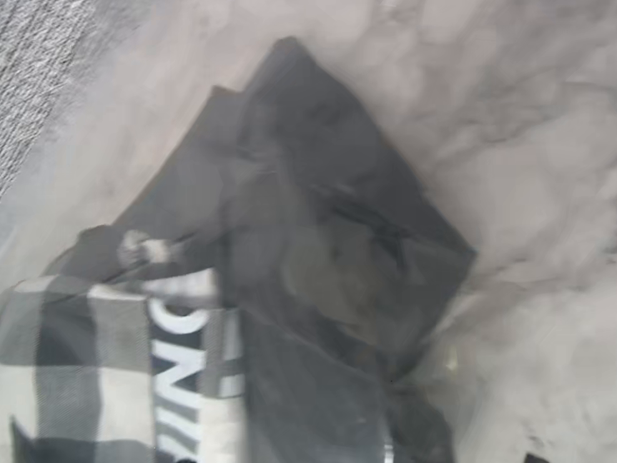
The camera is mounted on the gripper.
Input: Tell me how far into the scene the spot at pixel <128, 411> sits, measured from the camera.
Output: 0.229 metres.
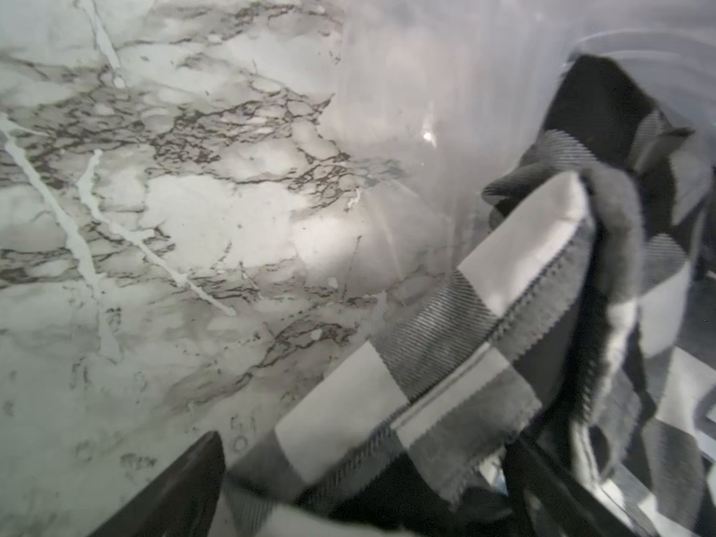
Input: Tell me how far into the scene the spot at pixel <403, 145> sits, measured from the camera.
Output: 0.170 metres.
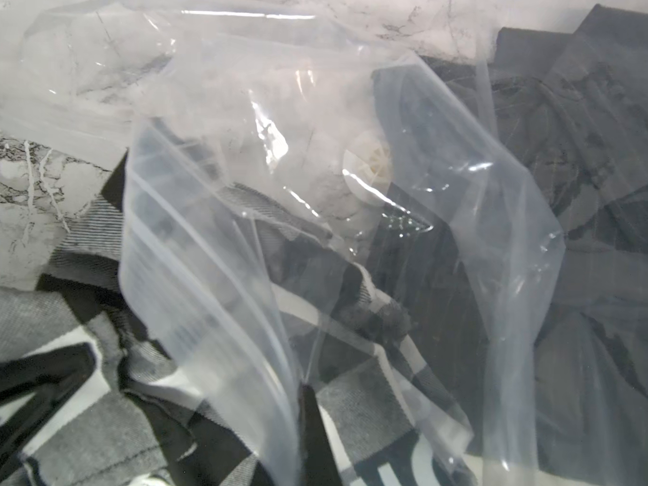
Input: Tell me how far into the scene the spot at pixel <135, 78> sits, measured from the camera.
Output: 0.246 metres.
